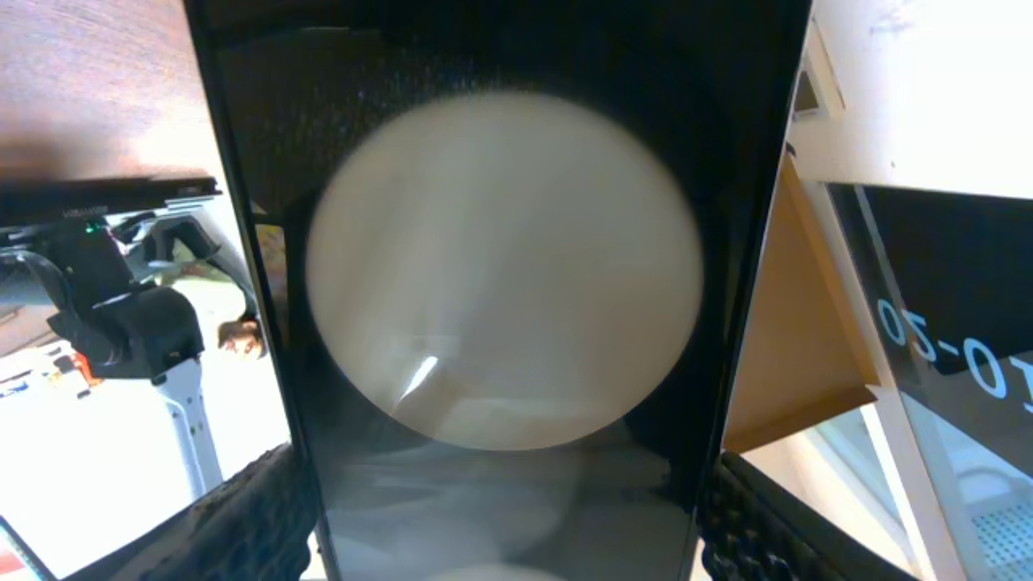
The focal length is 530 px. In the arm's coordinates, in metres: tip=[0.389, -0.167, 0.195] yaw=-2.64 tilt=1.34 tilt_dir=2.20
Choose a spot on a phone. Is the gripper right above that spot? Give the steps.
Phone: pixel (501, 291)
Spot straight below the gripper: (512, 476)
Offset right in the picture ≈ 0.016 m, after correcting for the viewing angle (in raw pixels, the point is left of the landing spot)
Offset up in the picture ≈ 0.011 m
Picture right, in the arm's axes = (cos(yaw), sin(yaw)) = (cos(-2.64), sin(-2.64)) = (-0.877, -0.481)
Picture up, in the arm's axes = (-sin(yaw), cos(yaw)) = (0.481, -0.877)
Move = offset right × picture right + offset up × picture up = 0.016 × (-0.877, -0.481) + 0.011 × (0.481, -0.877) = (-0.009, -0.017) m
New position = tip + move = (0.389, -0.167) + (-0.009, -0.017) = (0.380, -0.184) m
Length of the move = √((-0.009)² + (-0.017)²) = 0.019 m
Lined up (within 0.02 m)? 0.019 < 0.02, so yes
